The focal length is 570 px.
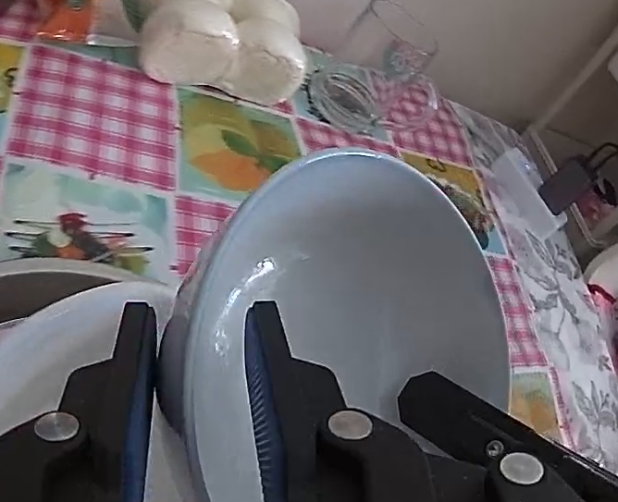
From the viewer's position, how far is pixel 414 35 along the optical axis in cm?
53.3

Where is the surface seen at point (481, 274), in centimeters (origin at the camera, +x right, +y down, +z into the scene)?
(5.5, 0.8, 17.4)

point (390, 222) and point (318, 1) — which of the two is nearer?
point (390, 222)

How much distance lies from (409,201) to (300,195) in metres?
0.035

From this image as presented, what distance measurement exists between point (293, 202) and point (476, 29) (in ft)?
2.132

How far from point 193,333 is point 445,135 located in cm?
60.4

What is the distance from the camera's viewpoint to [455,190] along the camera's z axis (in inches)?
23.71

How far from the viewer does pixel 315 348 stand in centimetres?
17.1

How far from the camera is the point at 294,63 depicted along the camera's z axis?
0.467 m

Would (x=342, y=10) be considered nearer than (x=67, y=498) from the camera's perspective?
No

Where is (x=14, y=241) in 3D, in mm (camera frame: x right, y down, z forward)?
(-176, -2, 309)

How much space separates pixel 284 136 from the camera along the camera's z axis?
499mm

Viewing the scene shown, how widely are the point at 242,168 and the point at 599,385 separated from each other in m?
0.462

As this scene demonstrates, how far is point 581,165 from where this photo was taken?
0.607m

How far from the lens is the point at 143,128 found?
1.353 ft

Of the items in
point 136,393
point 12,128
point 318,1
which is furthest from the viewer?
point 318,1

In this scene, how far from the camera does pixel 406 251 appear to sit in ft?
0.569

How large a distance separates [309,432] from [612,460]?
57.0 centimetres

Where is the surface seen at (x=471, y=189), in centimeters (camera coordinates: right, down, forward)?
(18.5, -6.5, 62.3)

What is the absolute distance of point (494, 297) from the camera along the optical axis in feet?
0.570

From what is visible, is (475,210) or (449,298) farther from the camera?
(475,210)

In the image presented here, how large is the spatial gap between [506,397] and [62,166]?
1.026 ft

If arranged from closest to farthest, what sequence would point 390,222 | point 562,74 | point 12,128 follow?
point 390,222
point 12,128
point 562,74
